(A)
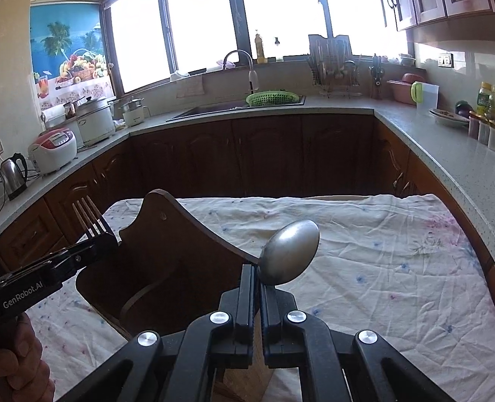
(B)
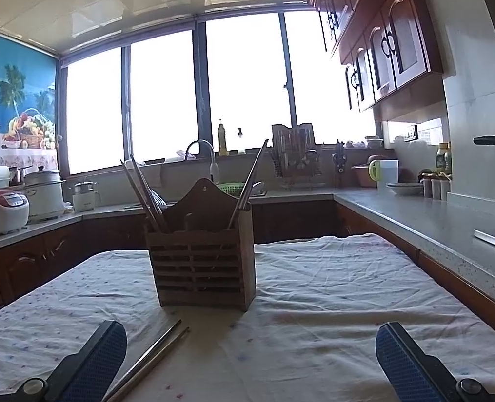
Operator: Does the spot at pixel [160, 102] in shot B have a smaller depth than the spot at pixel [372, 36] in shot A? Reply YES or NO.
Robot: NO.
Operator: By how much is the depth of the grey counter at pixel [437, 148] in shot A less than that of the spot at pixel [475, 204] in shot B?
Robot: 0.250 meters.
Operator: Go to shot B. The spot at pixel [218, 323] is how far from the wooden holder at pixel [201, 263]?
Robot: 0.087 meters.
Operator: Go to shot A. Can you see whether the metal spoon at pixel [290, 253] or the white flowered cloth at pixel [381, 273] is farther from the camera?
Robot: The white flowered cloth.
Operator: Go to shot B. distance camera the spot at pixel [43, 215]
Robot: 1.495 meters.
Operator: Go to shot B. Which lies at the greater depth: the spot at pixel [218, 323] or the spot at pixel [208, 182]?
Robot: The spot at pixel [208, 182].
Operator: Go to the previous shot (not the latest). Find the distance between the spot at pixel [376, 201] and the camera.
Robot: 0.383 meters.
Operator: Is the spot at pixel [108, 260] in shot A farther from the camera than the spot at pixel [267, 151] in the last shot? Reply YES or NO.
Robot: NO.
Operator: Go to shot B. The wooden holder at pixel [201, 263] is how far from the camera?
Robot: 0.405 meters.
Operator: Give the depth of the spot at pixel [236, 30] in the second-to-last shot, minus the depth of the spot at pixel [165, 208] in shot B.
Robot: 0.985 meters.
